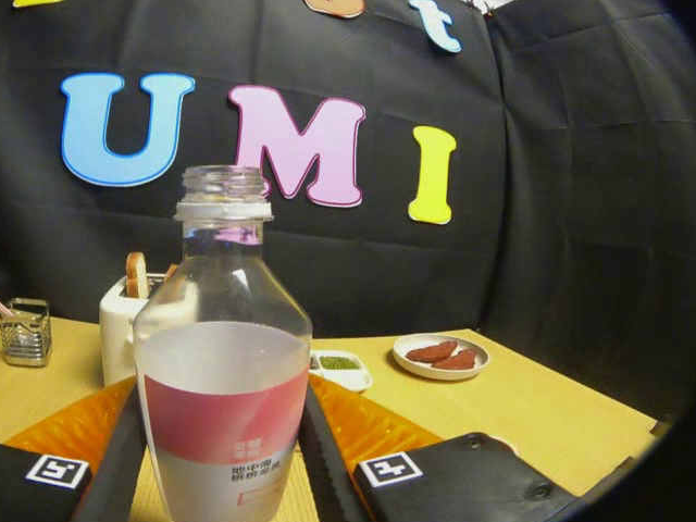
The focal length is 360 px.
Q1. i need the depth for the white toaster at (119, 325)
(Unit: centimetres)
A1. 34.7

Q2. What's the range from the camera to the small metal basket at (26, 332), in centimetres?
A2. 35.2

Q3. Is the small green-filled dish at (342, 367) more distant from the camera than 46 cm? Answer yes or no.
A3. Yes

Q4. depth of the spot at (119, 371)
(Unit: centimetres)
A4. 35.7

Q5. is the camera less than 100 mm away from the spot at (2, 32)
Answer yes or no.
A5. No

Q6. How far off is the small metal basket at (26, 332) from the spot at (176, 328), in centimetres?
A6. 48.8

